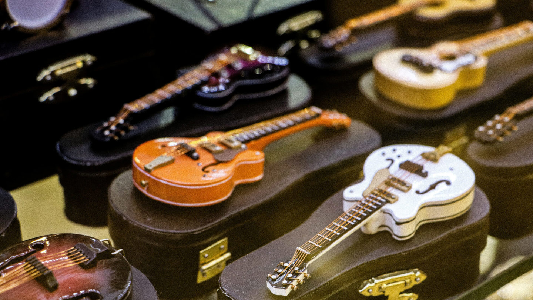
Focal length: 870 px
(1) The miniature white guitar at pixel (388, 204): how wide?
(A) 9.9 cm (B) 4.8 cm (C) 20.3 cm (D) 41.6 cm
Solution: (B)
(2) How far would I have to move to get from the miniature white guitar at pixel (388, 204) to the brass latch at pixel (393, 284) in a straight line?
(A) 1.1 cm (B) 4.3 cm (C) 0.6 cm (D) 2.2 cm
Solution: (B)
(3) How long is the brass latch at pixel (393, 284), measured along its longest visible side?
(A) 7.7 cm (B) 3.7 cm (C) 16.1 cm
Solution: (B)
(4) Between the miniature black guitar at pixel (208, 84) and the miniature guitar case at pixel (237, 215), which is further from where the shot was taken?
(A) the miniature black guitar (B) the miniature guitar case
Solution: (A)
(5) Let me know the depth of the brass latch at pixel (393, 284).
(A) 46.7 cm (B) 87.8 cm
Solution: (A)
